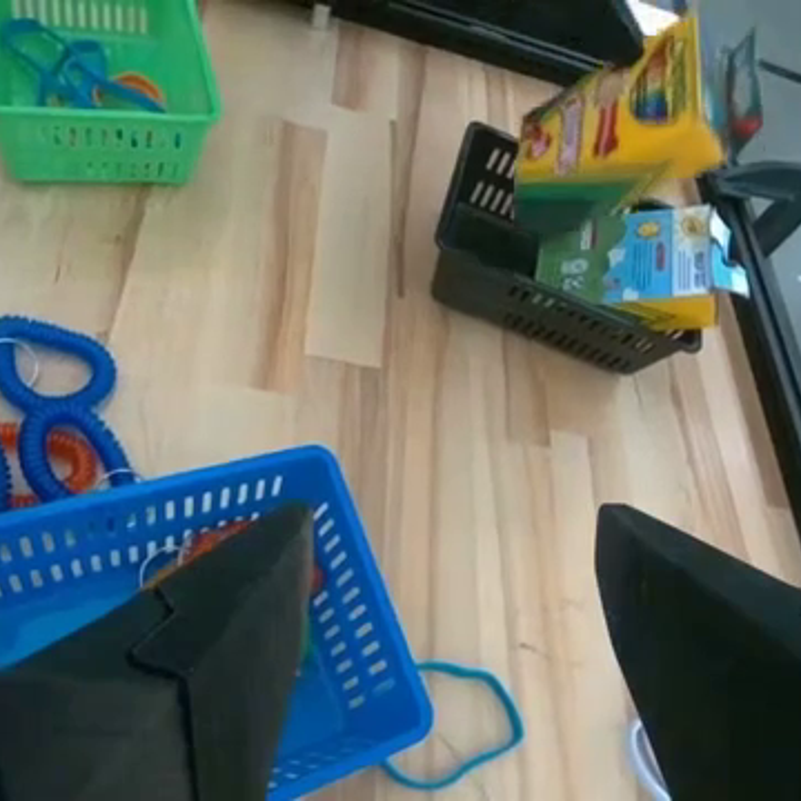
Q1. Would the fingertips overshoot the level of the yellow-green crayon box located at (621, 134) were the gripper moved 17 cm forward along its axis? (Y/N)
A1. N

Q2. What horizontal direction, left or right, takes the yellow-green crayon box located at (621, 134) to the green box located at (92, 145) in this picture?
A2. left

